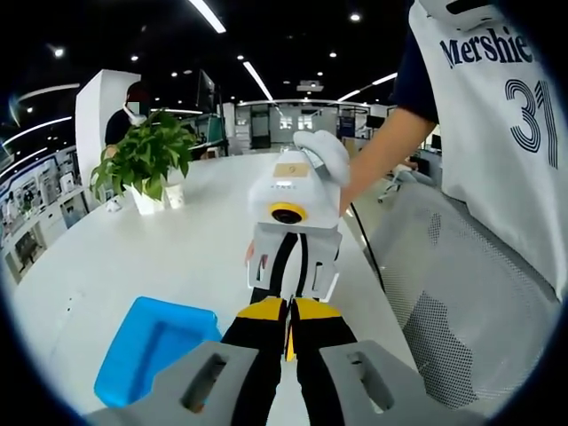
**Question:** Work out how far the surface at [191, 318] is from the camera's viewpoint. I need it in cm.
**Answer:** roughly 17.0cm

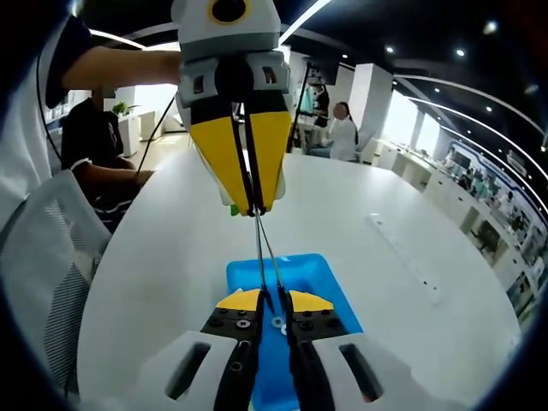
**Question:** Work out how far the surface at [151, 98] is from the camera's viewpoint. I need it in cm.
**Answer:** roughly 278.6cm

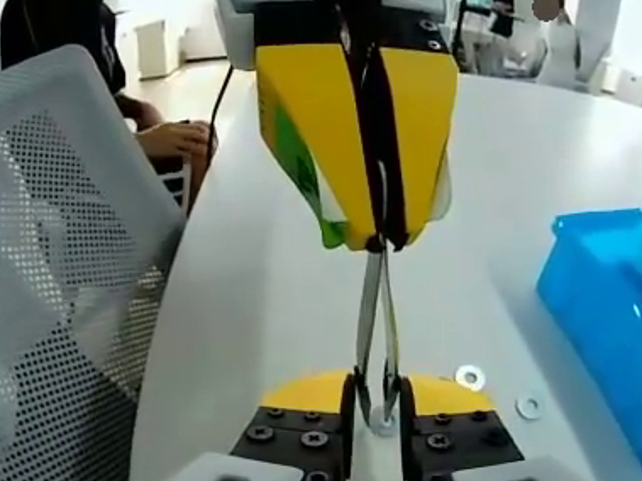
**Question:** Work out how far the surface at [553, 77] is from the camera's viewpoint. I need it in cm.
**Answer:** roughly 155.4cm

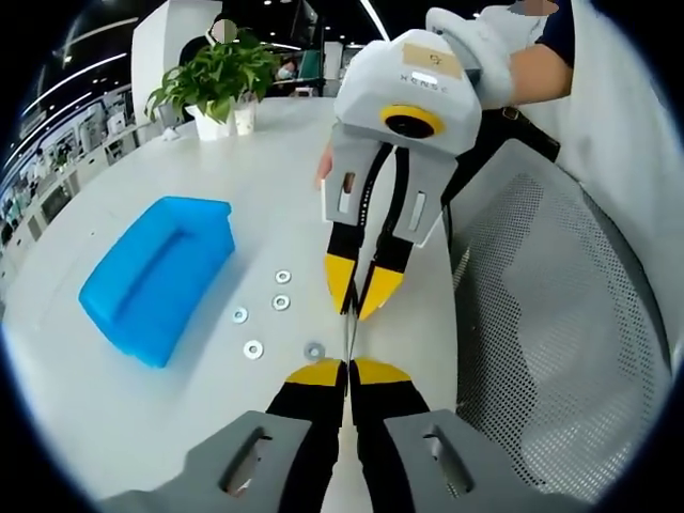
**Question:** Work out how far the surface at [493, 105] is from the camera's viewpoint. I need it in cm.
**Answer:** roughly 7.7cm

